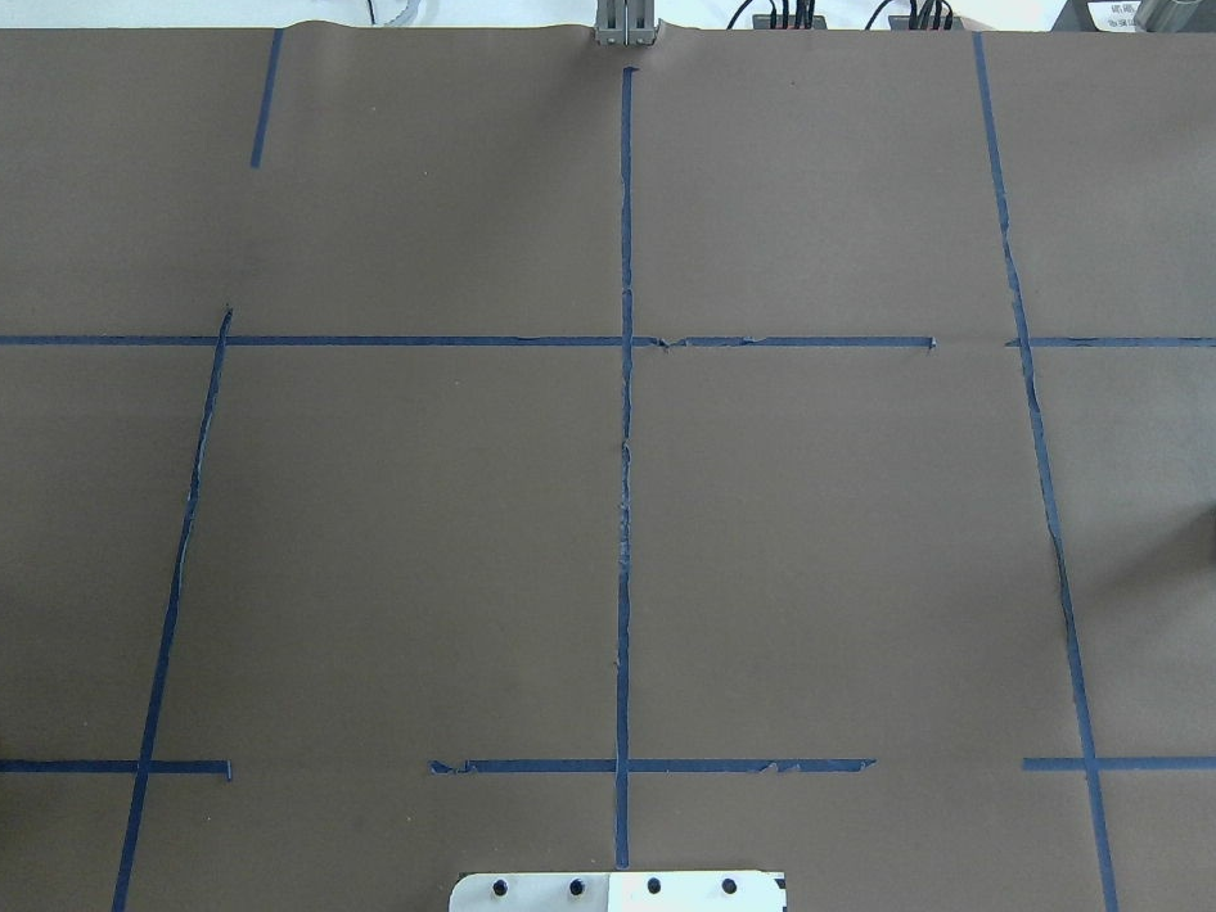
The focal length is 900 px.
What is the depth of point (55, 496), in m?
0.829
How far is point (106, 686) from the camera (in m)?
0.771
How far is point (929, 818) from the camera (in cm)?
74.2
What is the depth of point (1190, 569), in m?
0.823
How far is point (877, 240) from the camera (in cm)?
94.1
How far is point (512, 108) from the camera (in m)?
0.994
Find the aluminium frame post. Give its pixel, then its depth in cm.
(624, 16), 99.2 cm
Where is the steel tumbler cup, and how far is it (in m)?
(1158, 12), 1.077 m
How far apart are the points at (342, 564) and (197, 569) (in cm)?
13.0
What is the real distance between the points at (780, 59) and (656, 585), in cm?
62.3
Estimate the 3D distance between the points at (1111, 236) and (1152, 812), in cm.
56.4
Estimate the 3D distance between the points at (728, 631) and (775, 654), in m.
0.046
